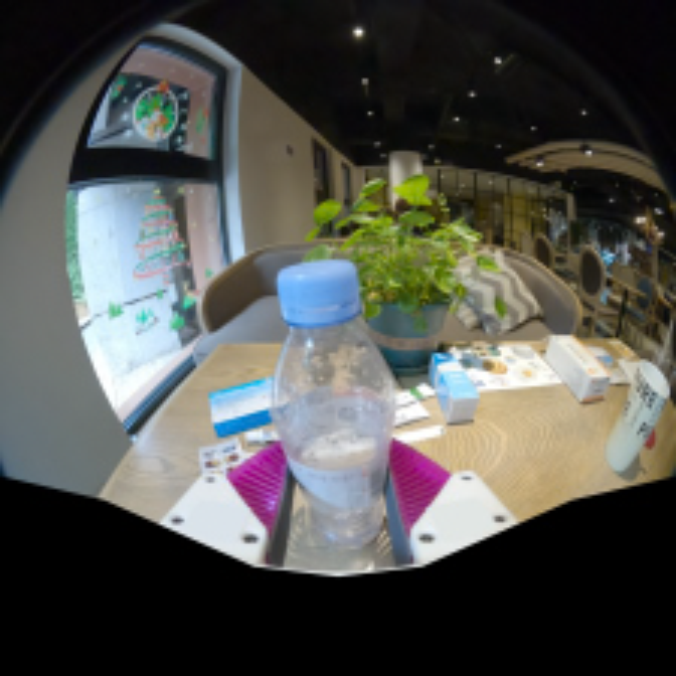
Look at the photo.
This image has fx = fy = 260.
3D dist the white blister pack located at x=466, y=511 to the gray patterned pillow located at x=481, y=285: 121cm.
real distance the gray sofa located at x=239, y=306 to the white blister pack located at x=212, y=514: 133cm.
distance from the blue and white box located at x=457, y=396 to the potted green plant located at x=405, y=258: 19cm.
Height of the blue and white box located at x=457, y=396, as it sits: 4cm.
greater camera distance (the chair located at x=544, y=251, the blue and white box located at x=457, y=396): The chair.
